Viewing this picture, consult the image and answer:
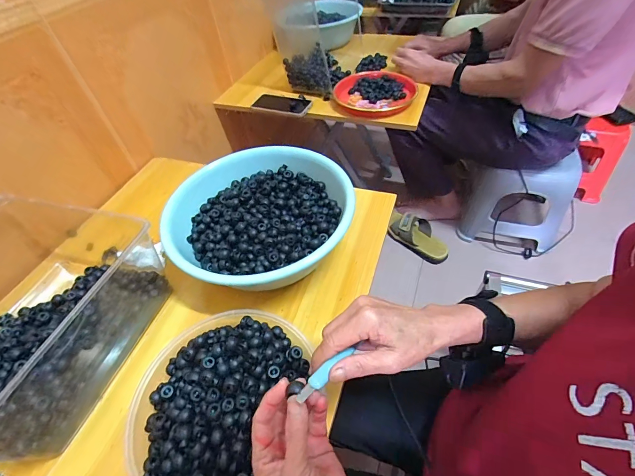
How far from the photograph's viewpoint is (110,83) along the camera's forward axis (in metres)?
0.668

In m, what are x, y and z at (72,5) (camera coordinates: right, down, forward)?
(-0.424, -0.403, 0.563)

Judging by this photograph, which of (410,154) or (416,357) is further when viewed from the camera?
(410,154)

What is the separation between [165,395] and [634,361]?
0.434 metres

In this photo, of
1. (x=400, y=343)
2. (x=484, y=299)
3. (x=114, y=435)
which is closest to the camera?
(x=400, y=343)

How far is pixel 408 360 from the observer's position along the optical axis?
0.941ft

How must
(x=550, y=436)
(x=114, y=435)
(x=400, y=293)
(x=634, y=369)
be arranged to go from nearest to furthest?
(x=634, y=369)
(x=550, y=436)
(x=114, y=435)
(x=400, y=293)

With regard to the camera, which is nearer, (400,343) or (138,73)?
(400,343)

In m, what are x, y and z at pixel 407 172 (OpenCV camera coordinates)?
(0.345, -0.249, 1.245)

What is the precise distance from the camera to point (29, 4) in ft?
1.668

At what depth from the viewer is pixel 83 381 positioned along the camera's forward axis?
40.3 centimetres

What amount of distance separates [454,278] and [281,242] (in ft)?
2.601

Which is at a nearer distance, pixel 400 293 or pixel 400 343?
pixel 400 343

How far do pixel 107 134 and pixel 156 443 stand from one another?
60.6cm

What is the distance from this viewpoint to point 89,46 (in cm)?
61.4

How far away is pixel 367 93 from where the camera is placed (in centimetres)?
85.8

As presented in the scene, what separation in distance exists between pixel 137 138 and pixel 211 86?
0.285m

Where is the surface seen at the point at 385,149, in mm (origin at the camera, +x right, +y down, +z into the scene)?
(282, -364, 1341)

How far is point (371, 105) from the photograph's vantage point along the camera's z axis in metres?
0.843

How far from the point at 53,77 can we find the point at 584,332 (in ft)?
2.641

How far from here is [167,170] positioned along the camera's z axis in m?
0.729

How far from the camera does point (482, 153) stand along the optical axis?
3.307ft

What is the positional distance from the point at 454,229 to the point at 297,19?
0.873 m
